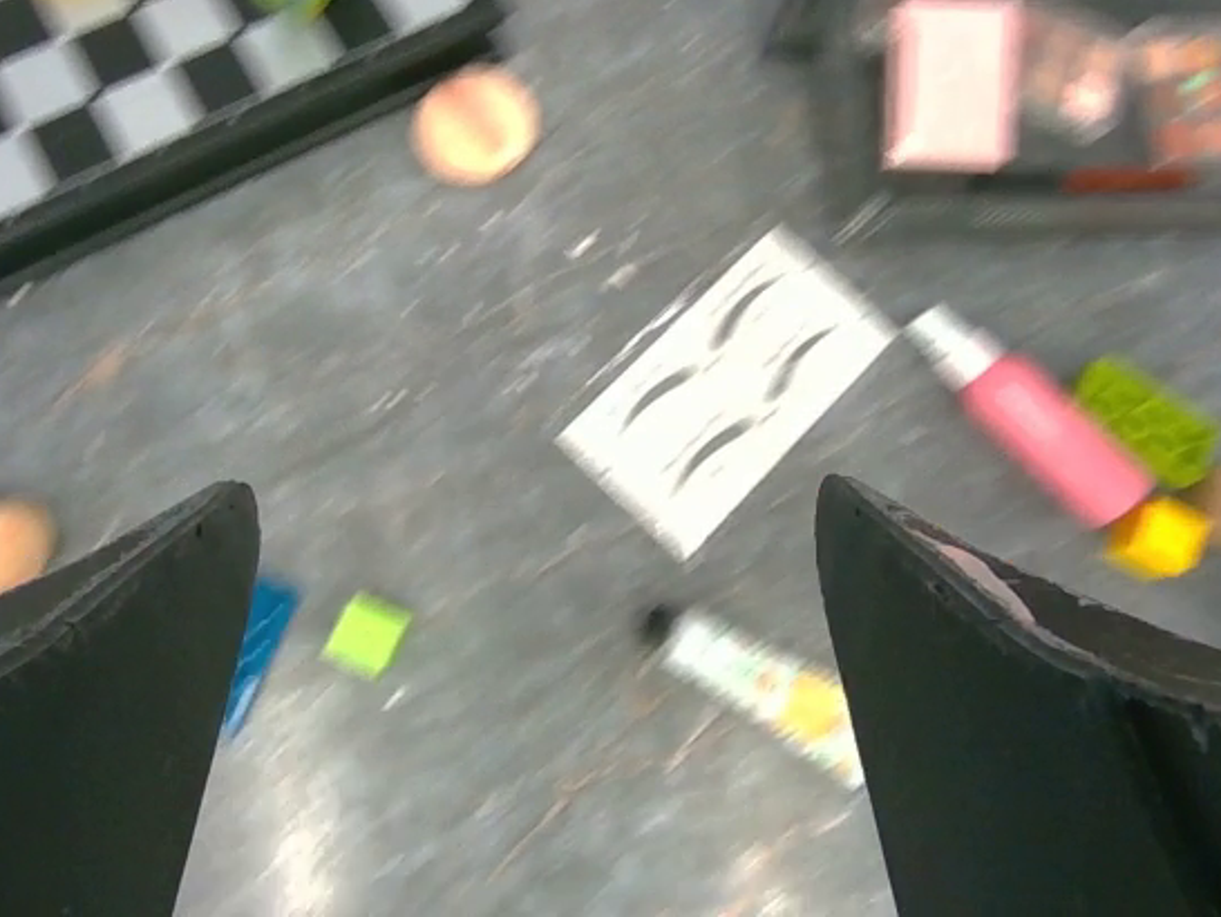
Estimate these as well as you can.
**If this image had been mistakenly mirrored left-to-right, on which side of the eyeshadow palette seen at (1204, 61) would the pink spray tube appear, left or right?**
right

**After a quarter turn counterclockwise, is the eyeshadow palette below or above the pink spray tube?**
above

